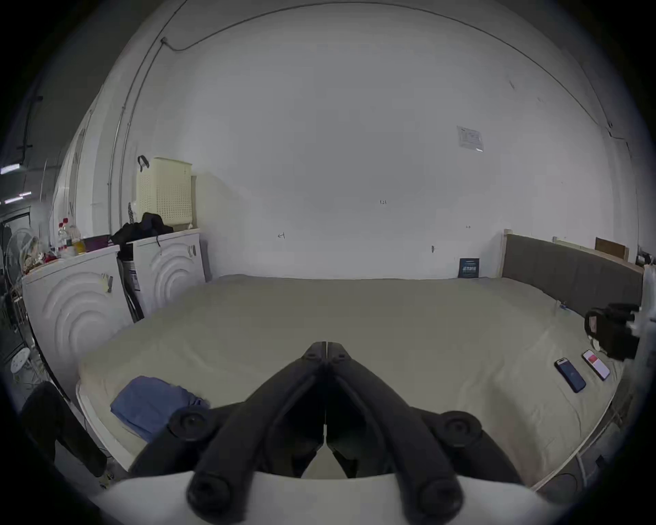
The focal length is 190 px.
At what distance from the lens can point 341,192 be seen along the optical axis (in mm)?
1127

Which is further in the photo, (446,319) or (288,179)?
(288,179)

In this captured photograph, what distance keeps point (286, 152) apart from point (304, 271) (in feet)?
2.59

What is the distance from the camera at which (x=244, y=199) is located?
1.20 metres

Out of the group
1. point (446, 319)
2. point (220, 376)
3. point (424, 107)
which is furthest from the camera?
point (424, 107)

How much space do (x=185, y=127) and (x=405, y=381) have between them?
2.15 metres

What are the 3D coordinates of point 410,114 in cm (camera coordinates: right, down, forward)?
(53.7, -97.7, 95.0)

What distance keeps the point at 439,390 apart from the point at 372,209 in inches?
39.81

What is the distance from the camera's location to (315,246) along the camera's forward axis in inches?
47.99

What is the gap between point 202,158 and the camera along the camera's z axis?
3.762 ft

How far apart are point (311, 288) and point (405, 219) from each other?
70.7 cm

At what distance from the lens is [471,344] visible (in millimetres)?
459

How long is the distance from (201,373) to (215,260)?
113.4cm

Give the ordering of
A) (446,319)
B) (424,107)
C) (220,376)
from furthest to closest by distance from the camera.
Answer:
(424,107) → (446,319) → (220,376)

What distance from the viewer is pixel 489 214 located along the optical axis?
103.6cm

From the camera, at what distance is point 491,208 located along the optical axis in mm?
1023

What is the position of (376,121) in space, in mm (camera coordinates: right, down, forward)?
(305, -901, 991)

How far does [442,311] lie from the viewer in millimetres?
685

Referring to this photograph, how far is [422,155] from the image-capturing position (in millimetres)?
1013

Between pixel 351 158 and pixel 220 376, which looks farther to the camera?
pixel 351 158

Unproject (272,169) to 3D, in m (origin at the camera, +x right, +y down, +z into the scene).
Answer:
(-0.365, -0.612, 1.131)

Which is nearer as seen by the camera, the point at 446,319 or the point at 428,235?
the point at 446,319

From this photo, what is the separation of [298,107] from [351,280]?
119.3 cm
